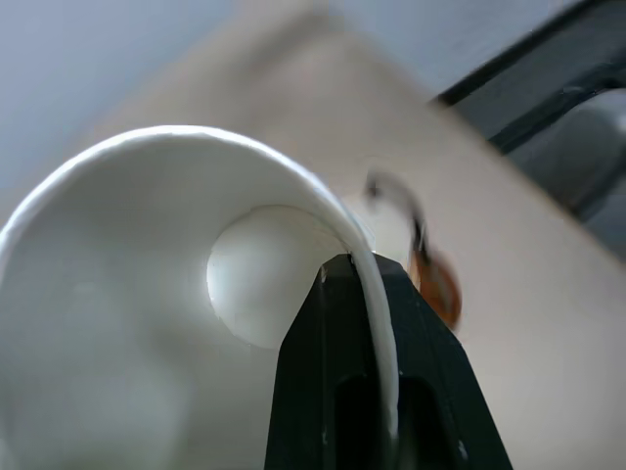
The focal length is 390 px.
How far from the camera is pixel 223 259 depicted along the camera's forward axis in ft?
0.412

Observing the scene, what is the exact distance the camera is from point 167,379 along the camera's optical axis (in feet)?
0.358

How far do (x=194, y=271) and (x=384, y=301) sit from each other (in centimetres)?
7.9

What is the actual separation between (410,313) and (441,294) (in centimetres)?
25.5

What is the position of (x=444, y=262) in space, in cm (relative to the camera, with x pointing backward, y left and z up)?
(-31.0, -10.6, -2.1)

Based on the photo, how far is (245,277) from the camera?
124mm

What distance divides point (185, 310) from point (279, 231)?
4.1 cm

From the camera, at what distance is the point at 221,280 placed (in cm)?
12.7

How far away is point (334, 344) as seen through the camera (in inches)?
2.42

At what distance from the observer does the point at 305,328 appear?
0.213 ft

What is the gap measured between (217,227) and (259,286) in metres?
0.023

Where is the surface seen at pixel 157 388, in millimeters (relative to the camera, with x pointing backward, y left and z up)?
(-106, 43, -42)

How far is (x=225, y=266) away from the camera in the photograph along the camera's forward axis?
12.6 centimetres

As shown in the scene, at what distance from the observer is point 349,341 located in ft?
0.202

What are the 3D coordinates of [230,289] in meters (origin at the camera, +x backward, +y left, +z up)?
(-0.126, 0.027, -0.017)

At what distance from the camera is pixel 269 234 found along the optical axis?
118 millimetres
